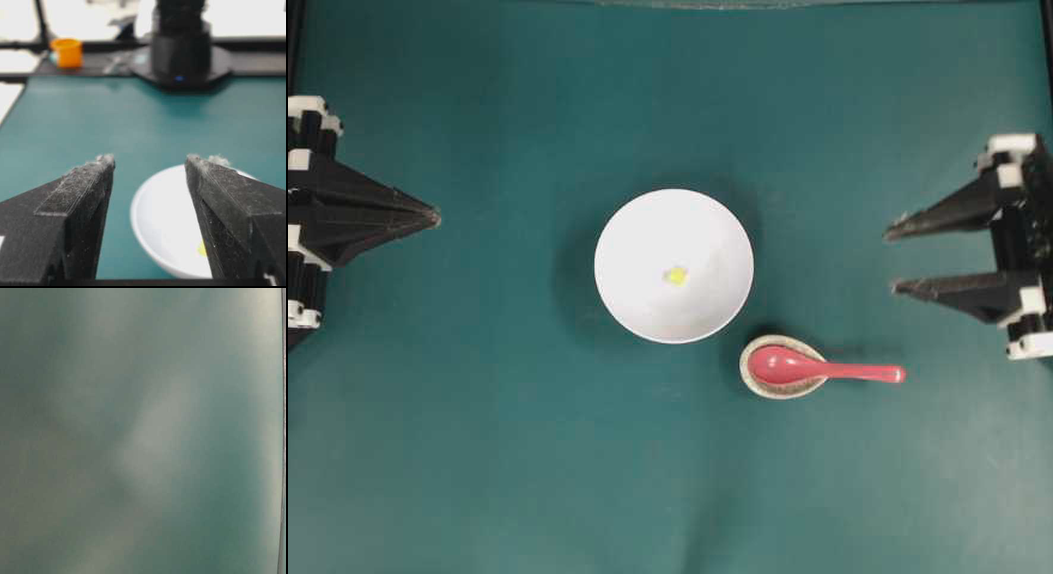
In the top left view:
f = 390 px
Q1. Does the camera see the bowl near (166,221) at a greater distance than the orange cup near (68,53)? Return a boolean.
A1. False

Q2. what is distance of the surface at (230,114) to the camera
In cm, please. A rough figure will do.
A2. 68 cm.

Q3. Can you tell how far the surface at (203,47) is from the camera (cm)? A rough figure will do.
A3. 72 cm.

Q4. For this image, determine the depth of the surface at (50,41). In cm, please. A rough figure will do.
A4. 91 cm.

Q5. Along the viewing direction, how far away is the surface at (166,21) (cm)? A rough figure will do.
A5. 71 cm.

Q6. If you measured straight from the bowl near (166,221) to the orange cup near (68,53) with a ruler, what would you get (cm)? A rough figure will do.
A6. 48 cm.

